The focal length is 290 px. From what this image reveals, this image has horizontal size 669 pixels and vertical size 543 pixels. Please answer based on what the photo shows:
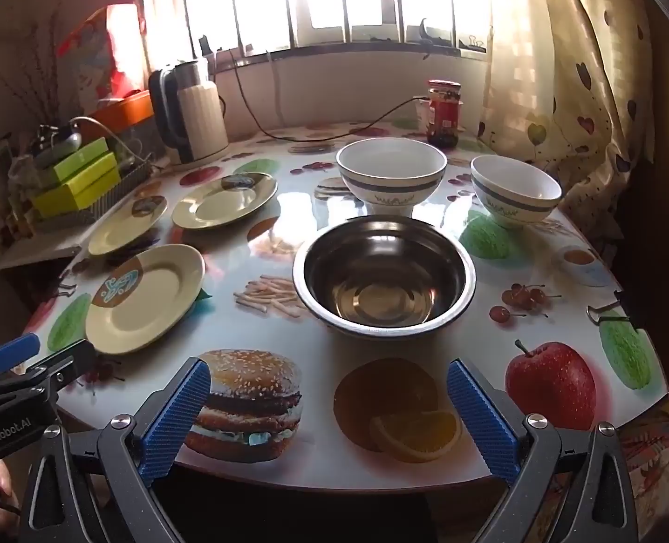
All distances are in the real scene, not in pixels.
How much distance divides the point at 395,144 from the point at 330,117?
471mm

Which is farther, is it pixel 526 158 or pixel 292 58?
pixel 292 58

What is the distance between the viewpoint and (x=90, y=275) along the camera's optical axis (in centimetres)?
28.8

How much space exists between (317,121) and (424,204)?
1.671ft

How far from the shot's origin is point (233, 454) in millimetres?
138

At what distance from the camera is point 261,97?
2.126 ft

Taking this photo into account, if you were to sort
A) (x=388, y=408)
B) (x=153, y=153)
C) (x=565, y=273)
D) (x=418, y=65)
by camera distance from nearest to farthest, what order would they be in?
(x=388, y=408)
(x=565, y=273)
(x=418, y=65)
(x=153, y=153)

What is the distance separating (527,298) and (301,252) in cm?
19.6

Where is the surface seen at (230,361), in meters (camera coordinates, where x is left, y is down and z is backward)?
(0.075, 0.065, -0.189)

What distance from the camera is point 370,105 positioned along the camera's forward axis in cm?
65.7

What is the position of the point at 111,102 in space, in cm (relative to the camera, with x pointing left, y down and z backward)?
(54.8, -42.8, -45.3)

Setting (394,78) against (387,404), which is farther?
(394,78)

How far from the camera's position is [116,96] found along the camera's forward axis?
0.468m

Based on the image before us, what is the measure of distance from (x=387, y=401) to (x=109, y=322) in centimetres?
26.6

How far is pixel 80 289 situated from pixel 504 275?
1.619 ft

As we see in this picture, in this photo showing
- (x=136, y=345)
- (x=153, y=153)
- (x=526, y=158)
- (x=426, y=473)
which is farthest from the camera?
(x=153, y=153)

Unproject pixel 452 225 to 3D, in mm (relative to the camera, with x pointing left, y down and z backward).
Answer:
(-129, -51, -293)

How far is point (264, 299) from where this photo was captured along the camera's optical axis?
23.5 centimetres

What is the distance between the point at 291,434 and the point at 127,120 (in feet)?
2.477

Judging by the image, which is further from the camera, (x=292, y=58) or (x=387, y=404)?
(x=292, y=58)

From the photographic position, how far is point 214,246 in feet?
0.981

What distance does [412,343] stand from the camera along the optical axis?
0.191 meters

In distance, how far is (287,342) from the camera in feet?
0.656
